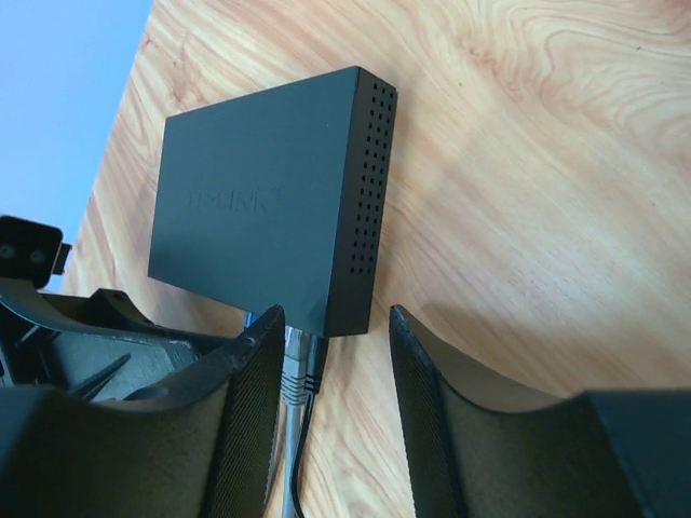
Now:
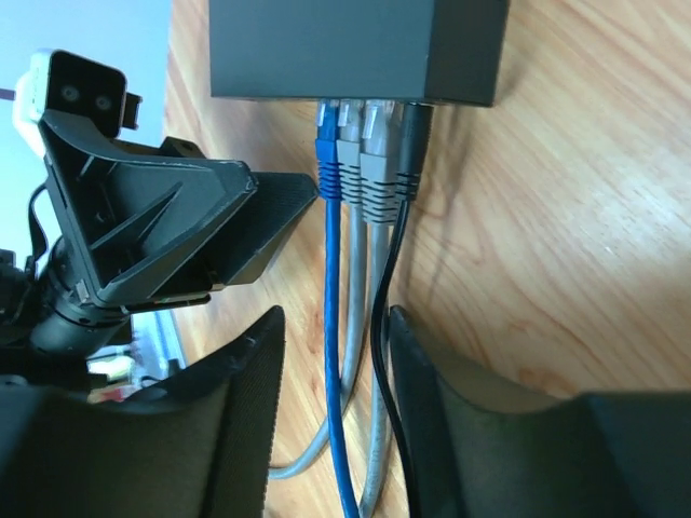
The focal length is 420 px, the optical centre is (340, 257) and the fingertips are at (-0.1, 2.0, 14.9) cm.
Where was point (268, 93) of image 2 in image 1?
[203, 292]
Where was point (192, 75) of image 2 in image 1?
[117, 231]
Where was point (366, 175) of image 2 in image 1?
[285, 370]
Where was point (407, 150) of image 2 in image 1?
[312, 361]
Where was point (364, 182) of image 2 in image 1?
[282, 374]
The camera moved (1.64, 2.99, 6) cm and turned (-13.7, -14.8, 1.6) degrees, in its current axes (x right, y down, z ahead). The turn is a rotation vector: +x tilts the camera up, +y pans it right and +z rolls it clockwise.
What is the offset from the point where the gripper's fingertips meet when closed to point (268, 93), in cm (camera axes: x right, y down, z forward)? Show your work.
In image 1: (203, 292)
Lens distortion: small
Corrected for the turn = (203, 292) rotated by (13.7, 14.8, -1.6) degrees = (315, 193)
Parallax in y = 193 − 93 = 100 px
Pixels from centre = 193 − 257 = -64 px
Depth = (focal length × move down − pixels from centre × move ahead) ÷ parallax = (420 × 2.99 − (-64) × 6) ÷ 100 = (1255.8 − (-384)) ÷ 100 = 1639.8 ÷ 100 = 16.4 cm
Right of the camera = (x − centre x) × depth ÷ focal length = (268 − 340) × 16.4 ÷ 420 = -2.8 cm
Down from the camera = (y − centre y) × depth ÷ focal length = (93 − 257) × 16.4 ÷ 420 = -6.4 cm
Offset = (right, down, depth) − fingertips = (-2.8, -6.4, 16.4) − (-0.1, 2.0, 14.9) = (-2.7, -8.4, 1.5) cm
Between the fingers? no
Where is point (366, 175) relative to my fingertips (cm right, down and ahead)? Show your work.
In image 1: (285, 370)
Lens distortion: small
Corrected for the turn = (285, 370) rotated by (13.7, 14.8, -1.6) degrees = (396, 266)
Parallax in y = 266 − 175 = 91 px
Pixels from centre = 266 − 257 = 9 px
Depth = (focal length × move down − pixels from centre × move ahead) ÷ parallax = (420 × 2.99 − 9 × 6) ÷ 91 = (1255.8 − 54) ÷ 91 = 1201.8 ÷ 91 = 13.2 cm
Right of the camera = (x − centre x) × depth ÷ focal length = (366 − 340) × 13.2 ÷ 420 = 0.8 cm
Down from the camera = (y − centre y) × depth ÷ focal length = (175 − 257) × 13.2 ÷ 420 = -2.6 cm
Offset = (right, down, depth) − fingertips = (0.8, -2.6, 13.2) − (-0.1, 2.0, 14.9) = (0.9, -4.6, -1.7) cm
Between the fingers? no
